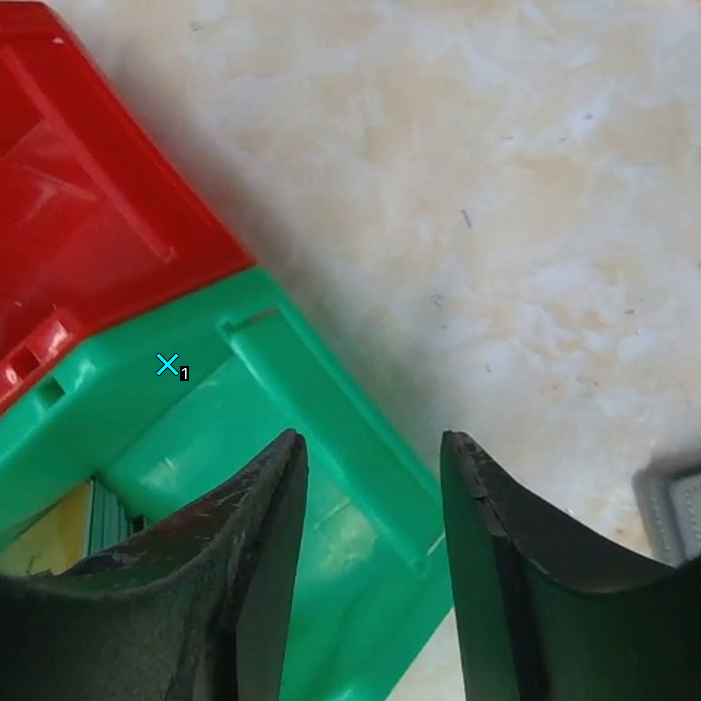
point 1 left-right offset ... Left by 64 mm.
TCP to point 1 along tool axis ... 40 mm.
